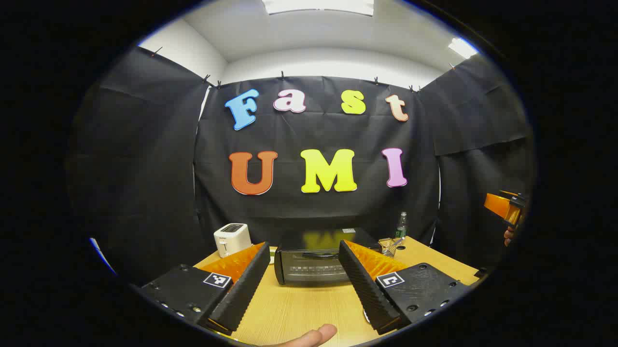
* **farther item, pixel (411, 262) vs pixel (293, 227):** Pixel (293, 227)
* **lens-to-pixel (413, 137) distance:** 86 cm
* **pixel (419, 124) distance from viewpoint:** 87 cm
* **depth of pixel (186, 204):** 69 cm
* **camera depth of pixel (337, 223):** 82 cm
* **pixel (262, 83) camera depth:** 91 cm
